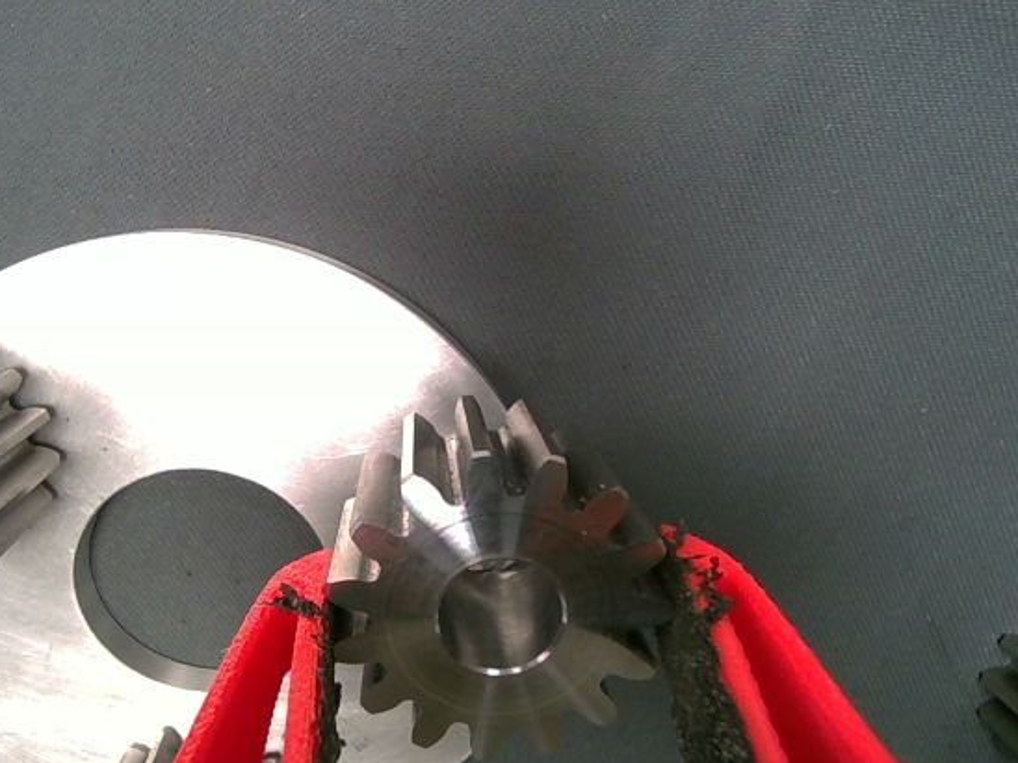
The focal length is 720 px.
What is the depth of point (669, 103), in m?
0.124
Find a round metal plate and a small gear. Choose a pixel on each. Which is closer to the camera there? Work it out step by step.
Round metal plate: pixel (182, 351), depth ≈ 12.5 cm
Small gear: pixel (491, 589), depth ≈ 9.1 cm
Comparison: 9.1 < 12.5
Closer to the camera: small gear
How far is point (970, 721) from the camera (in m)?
0.167
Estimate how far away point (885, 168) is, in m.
0.129
